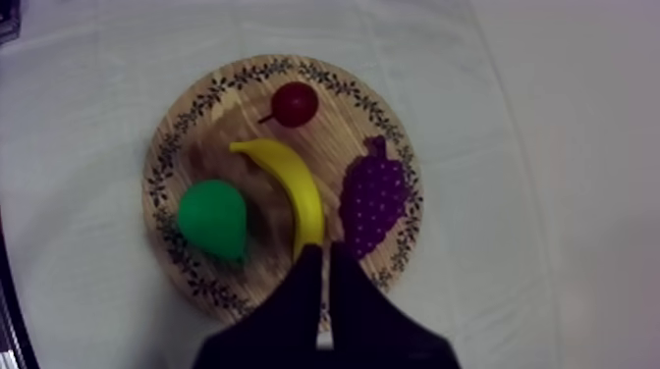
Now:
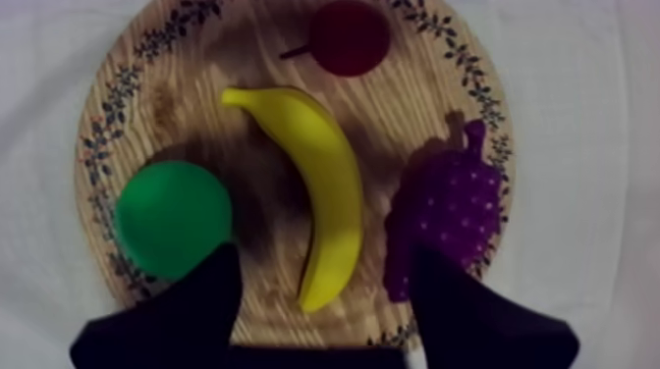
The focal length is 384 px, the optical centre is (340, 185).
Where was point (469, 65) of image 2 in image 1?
[372, 107]
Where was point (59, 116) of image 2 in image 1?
[128, 168]
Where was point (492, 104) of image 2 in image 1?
[392, 128]
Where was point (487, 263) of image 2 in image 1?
[417, 230]
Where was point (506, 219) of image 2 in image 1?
[421, 199]
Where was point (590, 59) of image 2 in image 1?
[465, 85]
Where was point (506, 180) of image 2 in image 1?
[414, 173]
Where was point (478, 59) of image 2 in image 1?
[377, 103]
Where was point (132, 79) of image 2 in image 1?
[174, 142]
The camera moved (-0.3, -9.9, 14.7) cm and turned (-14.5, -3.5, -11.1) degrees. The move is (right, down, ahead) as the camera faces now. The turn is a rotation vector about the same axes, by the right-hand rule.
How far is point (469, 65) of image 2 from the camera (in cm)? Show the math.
Match in image 1: (372, 107)
Lens distortion: too large to triangulate
Depth: about 25.2 cm
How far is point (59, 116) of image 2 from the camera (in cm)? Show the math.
Match in image 1: (128, 168)
Lens distortion: too large to triangulate
Depth: about 18.7 cm
